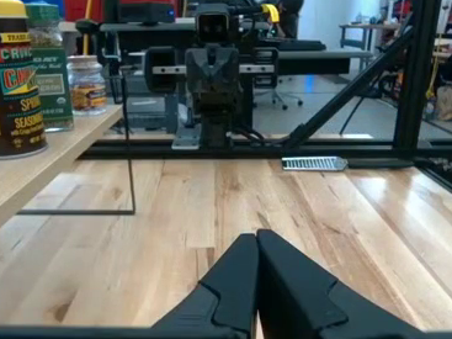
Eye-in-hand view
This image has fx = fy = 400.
Question: Identify the direction, left or right, in which the dark-lidded jar at [49, 57] must move to be horizontally centred in the picture.
Answer: right

Question: The gripper should steer clear of the dark-lidded jar at [49, 57]. Does that mean moving down or up in the image?
Answer: down

